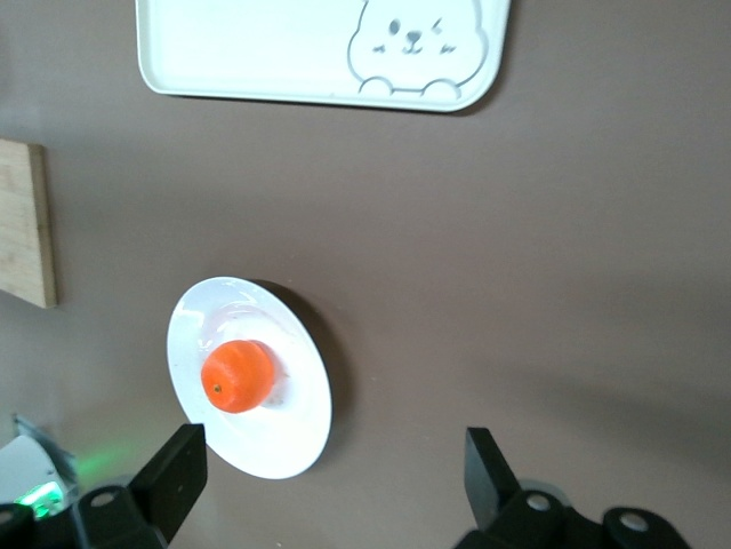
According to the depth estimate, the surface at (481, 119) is 33cm from the camera.
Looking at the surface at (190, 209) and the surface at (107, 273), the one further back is the surface at (107, 273).
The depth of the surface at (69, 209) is 60cm.
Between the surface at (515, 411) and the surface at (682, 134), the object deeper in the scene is the surface at (515, 411).
